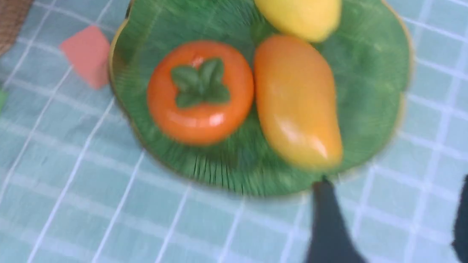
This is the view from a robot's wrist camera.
is the persimmon at (x=200, y=90) less than 4 inches across
Return JSON. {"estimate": true}
Which way in the image, up or down, should the robot move the persimmon at (x=200, y=90) to put it at the plate at (x=190, y=4)? Return JSON. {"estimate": "up"}
